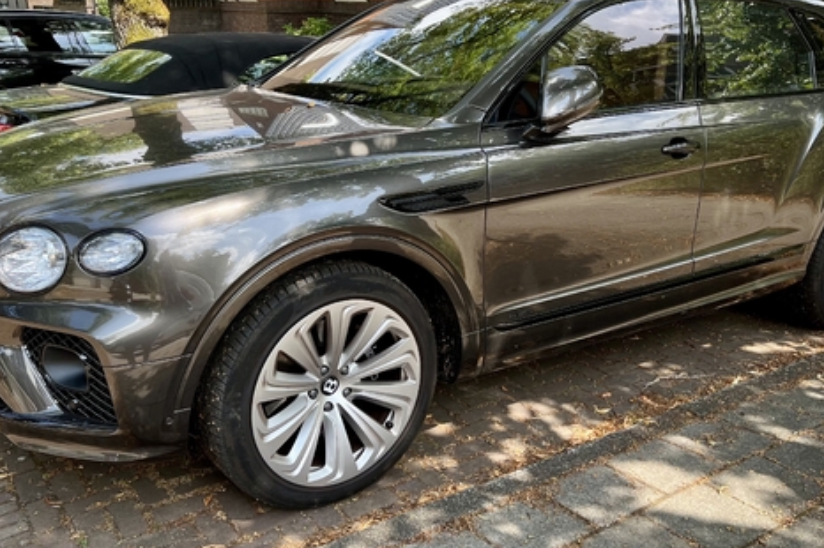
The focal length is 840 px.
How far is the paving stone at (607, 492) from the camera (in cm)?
298.0
